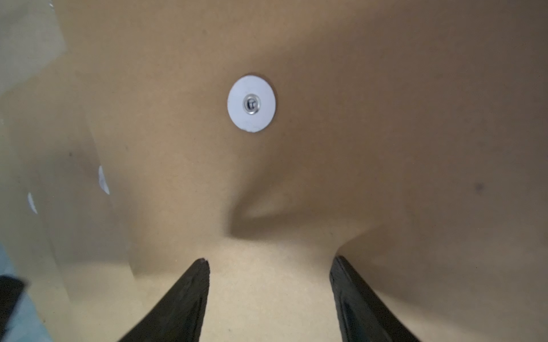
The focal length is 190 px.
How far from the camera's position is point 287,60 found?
0.09 metres

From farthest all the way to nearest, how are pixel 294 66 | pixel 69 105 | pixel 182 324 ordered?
pixel 69 105
pixel 294 66
pixel 182 324

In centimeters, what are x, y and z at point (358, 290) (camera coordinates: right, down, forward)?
(3.4, 4.5, 7.3)

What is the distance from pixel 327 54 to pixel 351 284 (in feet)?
0.30

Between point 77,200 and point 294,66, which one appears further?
point 77,200

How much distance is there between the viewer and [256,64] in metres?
0.09

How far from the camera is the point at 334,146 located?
89mm

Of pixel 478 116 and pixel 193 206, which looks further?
pixel 193 206

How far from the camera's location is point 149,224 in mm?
142

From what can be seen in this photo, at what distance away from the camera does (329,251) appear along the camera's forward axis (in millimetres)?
98

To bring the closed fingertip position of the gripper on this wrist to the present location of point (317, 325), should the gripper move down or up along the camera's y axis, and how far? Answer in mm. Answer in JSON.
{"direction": "down", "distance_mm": 34}

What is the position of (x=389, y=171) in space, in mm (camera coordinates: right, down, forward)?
(52, 2, 83)

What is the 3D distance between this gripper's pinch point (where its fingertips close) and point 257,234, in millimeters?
22

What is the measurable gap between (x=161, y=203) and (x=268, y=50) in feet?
0.38

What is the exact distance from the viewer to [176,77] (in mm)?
109

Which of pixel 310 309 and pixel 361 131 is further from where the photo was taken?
pixel 310 309

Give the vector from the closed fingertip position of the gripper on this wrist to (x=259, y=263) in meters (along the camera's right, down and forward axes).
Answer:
(-0.007, 0.004, 0.019)

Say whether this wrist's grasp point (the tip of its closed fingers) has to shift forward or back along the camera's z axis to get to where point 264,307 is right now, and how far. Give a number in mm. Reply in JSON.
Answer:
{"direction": "forward", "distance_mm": 22}

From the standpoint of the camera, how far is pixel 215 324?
5.19 inches

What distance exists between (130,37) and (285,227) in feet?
0.45

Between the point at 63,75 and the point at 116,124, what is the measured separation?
0.06 m

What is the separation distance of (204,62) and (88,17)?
0.09m

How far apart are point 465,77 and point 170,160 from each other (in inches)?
5.82

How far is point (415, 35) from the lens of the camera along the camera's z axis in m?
0.07

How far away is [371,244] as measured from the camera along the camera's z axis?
91 mm

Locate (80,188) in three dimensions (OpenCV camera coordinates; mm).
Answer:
(-156, 18, 158)

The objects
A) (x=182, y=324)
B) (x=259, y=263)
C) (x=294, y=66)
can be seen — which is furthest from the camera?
(x=259, y=263)
